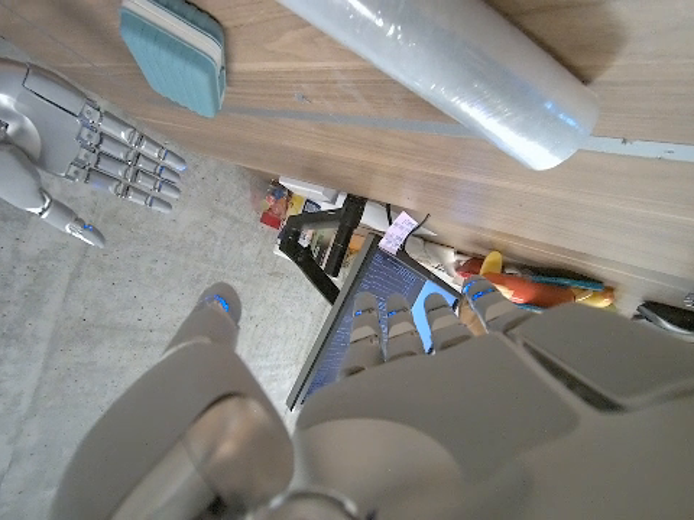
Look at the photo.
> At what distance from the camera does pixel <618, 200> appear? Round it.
It's roughly 0.30 metres from the lens.
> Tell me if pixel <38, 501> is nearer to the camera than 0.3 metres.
no
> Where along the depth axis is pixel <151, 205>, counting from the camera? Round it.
Around 0.39 metres.
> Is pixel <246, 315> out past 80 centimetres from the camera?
yes
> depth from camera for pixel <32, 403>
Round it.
Roughly 0.77 metres.
